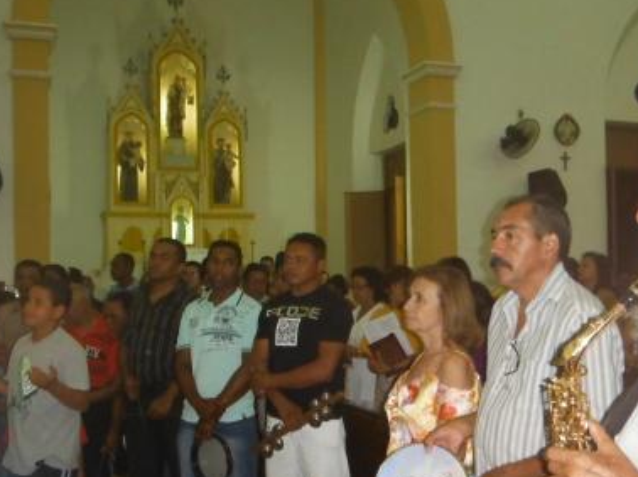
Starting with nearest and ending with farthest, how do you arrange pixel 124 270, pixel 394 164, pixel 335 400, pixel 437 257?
pixel 335 400
pixel 437 257
pixel 124 270
pixel 394 164

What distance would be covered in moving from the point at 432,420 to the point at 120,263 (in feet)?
24.7

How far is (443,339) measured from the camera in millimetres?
3041

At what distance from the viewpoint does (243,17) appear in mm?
14509

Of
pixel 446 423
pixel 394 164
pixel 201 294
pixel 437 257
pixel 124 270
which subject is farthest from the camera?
pixel 394 164

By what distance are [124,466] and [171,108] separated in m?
8.11

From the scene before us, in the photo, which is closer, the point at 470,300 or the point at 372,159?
the point at 470,300

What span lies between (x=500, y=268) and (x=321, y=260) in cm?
161

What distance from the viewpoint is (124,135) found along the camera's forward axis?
45.2 feet

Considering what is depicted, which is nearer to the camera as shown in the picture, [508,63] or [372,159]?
[508,63]

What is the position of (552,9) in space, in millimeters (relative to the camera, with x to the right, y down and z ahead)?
(2299, -2253, 8338)

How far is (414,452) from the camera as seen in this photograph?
2.69 metres

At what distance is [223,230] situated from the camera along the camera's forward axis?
13.9 meters

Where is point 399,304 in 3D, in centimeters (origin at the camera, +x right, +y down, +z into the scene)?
(51, 42, 538)

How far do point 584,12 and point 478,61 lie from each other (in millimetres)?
1269

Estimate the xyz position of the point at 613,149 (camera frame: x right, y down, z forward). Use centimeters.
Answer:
(348, -106, 988)

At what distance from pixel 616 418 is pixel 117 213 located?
40.7 ft

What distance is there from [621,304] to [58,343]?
9.47 ft

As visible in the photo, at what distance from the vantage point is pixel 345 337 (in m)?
3.98

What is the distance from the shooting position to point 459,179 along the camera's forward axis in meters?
8.03

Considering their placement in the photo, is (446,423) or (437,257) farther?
(437,257)

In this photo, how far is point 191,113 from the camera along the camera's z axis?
552 inches

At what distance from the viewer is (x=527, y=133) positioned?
7.95 metres
